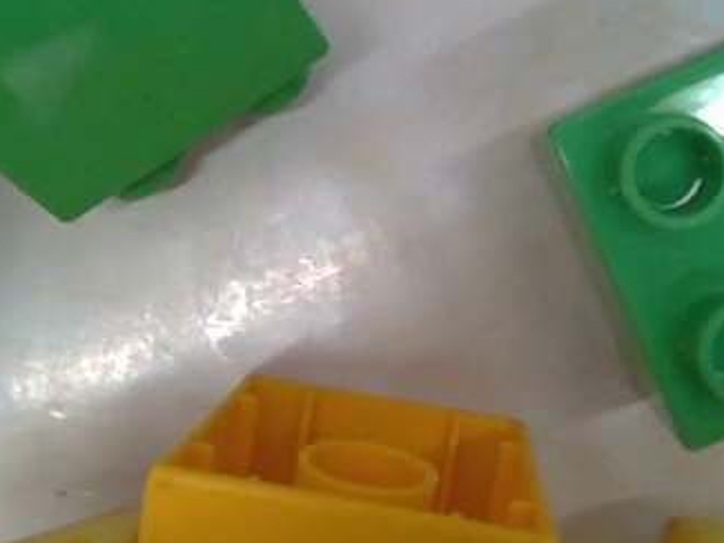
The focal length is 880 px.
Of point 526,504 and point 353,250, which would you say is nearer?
point 526,504

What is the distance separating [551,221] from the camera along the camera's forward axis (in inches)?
3.67

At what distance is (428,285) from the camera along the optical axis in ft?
0.314

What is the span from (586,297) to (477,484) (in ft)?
0.080

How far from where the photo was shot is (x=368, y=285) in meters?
0.096

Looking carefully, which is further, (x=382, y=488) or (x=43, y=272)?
(x=43, y=272)

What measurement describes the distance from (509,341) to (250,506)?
4.0cm

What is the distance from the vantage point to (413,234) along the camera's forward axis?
0.095 meters

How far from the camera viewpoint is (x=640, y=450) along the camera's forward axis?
0.095 m

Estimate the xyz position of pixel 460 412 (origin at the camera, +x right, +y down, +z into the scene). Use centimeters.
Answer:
(1.0, 1.5, 9.1)

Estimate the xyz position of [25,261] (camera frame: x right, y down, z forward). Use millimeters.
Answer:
(-38, -1, 100)

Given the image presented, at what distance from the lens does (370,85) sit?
0.094m

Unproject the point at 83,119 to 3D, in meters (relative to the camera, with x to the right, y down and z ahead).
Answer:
(-0.025, -0.014, 0.079)

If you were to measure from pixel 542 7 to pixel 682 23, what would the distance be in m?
0.015

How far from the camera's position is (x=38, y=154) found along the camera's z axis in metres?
0.080

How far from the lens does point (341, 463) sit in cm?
7.7

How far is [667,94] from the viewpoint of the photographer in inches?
2.85

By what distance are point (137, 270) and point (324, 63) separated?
3.1cm

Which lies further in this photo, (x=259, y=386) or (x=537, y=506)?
(x=259, y=386)

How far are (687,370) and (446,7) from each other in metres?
0.045
